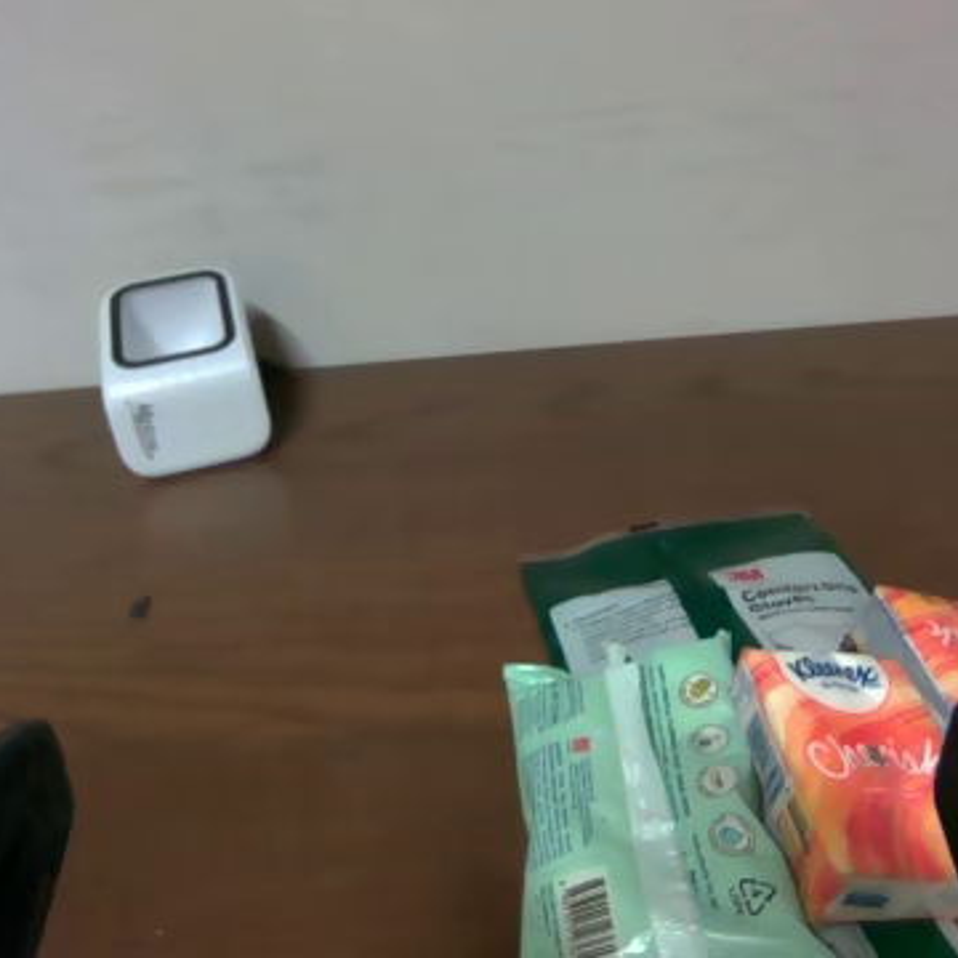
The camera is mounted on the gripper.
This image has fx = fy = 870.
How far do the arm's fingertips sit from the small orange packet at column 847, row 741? Around 18.4 cm to the small orange packet at column 847, row 741.
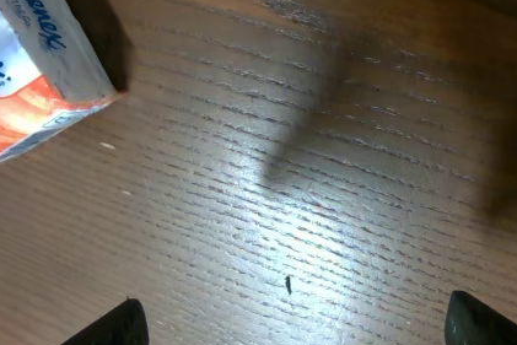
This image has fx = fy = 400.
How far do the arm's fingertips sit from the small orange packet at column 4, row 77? Around 9.7 cm to the small orange packet at column 4, row 77.
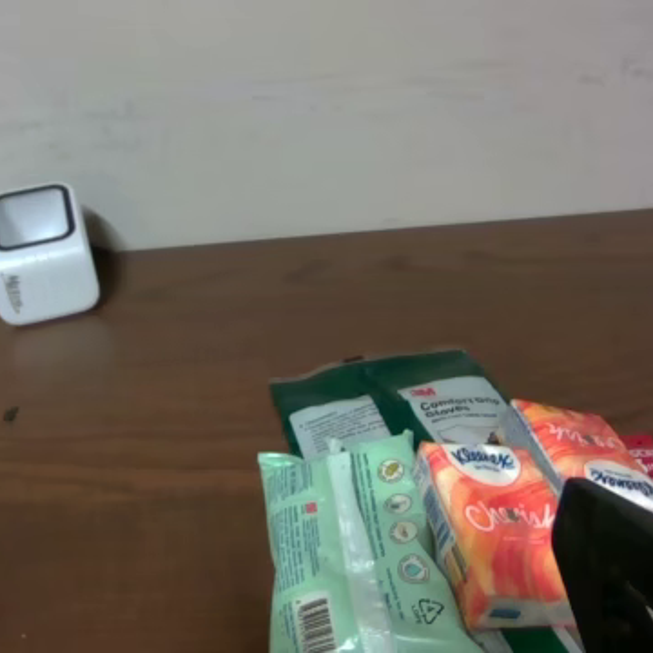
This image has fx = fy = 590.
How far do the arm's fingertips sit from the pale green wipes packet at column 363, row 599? Around 16.4 cm to the pale green wipes packet at column 363, row 599.
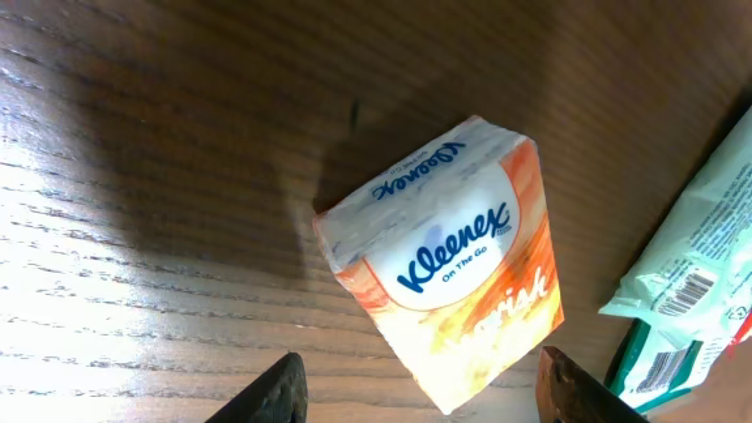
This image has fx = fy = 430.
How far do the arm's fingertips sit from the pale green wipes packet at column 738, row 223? Around 16.6 cm to the pale green wipes packet at column 738, row 223.
